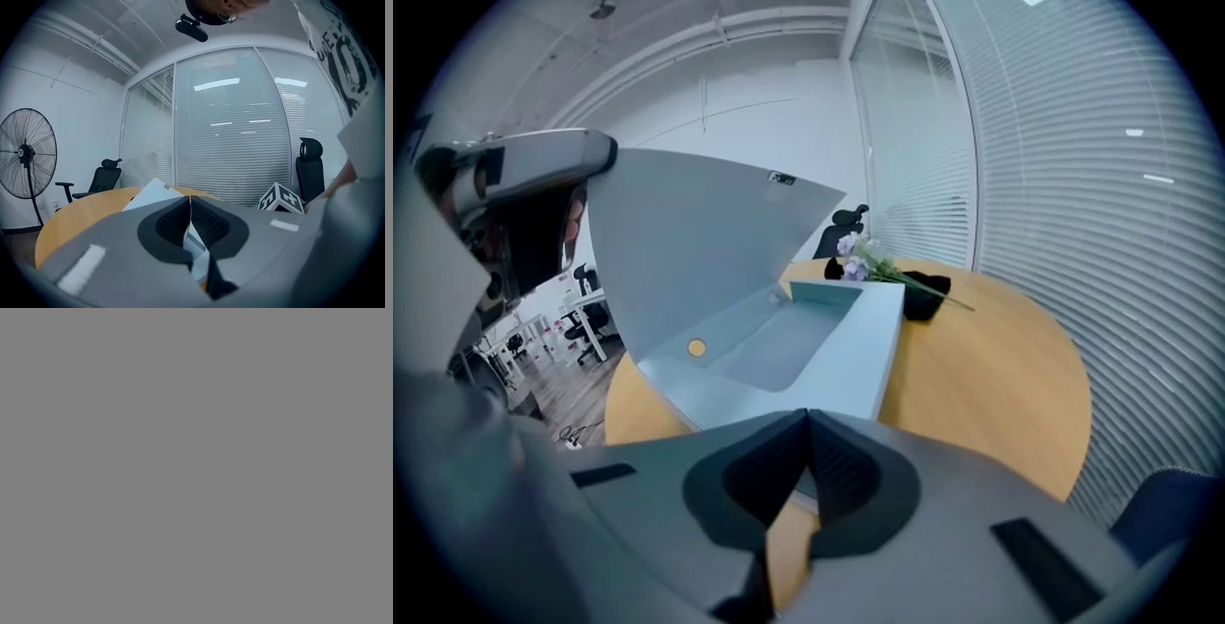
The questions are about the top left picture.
what is distance of the spot at pixel [117, 101] to the camera
[cm] Answer: around 134 centimetres
Range to the spot at pixel [256, 203] (cm)? Answer: around 61 centimetres
200 centimetres — is the spot at pixel [246, 102] closer than that to the camera? Answer: yes
How far does the camera sit from the spot at pixel [110, 124] (cm)? Answer: around 125 centimetres
